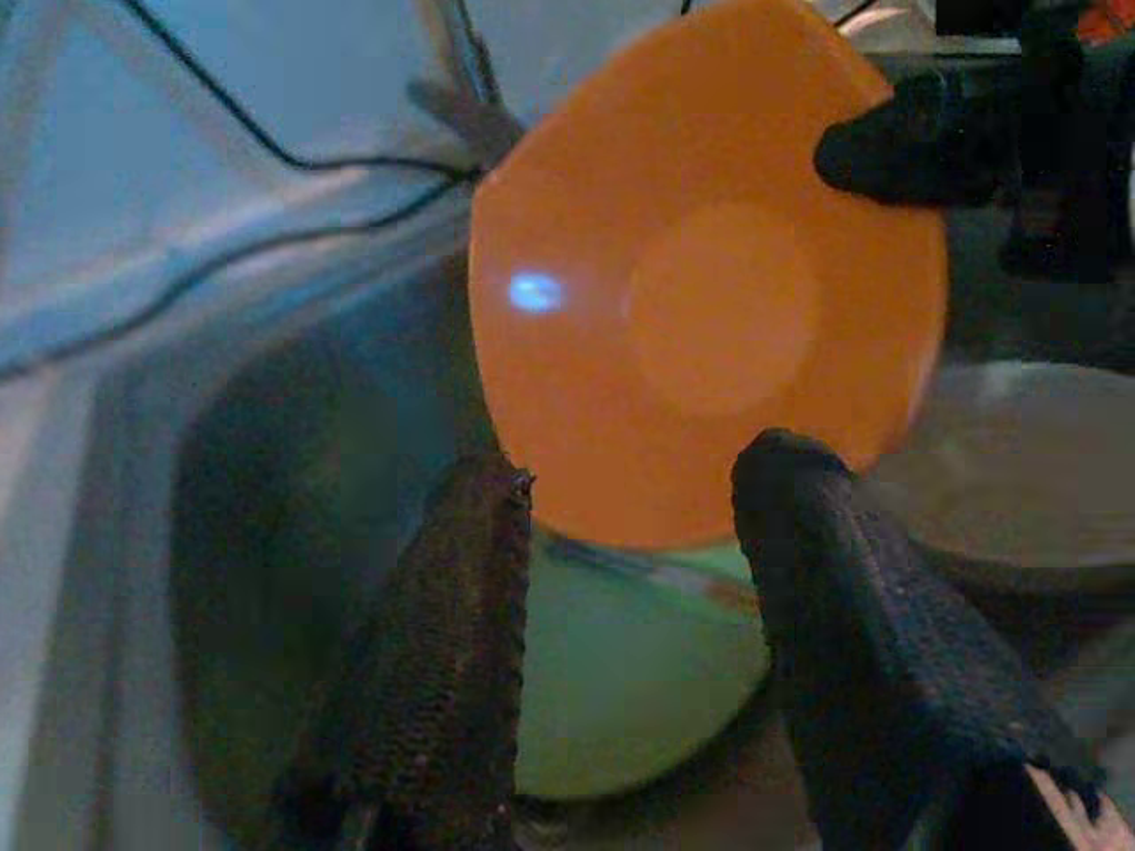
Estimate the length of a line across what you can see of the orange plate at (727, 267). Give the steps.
Real size ≈ 17.3 cm
Endpoints: (481, 368), (882, 205)
Apparent size = √((882 − 481)² + (368 − 205)²) = 433 px
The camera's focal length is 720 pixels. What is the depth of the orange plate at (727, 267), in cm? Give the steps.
Distance from the camera = focal length × real size ÷ apparent size = 720 × 17.3 ÷ 433 = 28.8 cm
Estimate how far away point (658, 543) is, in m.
0.26
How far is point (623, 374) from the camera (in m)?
0.31
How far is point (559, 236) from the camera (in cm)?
31.7
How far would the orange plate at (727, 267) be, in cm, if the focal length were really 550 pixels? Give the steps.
Distance from the camera = focal length × real size ÷ apparent size = 550 × 17.3 ÷ 433 = 22.0 cm
